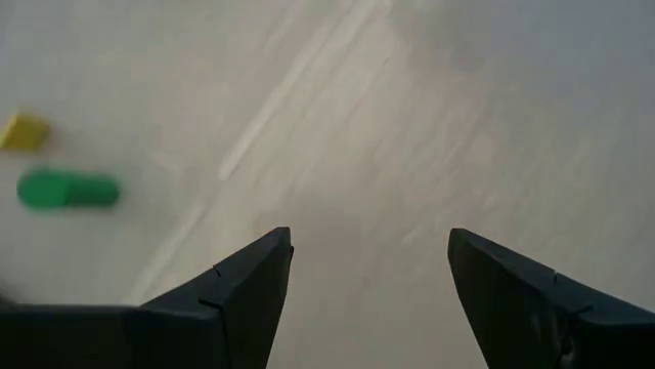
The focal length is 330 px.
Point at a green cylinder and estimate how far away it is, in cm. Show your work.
Pixel: (68, 192)
Endpoints: (68, 170), (68, 207)
Apparent span = 207 - 170 = 37 px
Real span: about 2.6 cm
Distance from the camera = focal length * real span / apparent span = 330 * 2.6 / 37 = 23.2 cm
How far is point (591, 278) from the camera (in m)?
0.305
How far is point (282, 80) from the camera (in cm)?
28.3
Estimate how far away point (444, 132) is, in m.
0.296
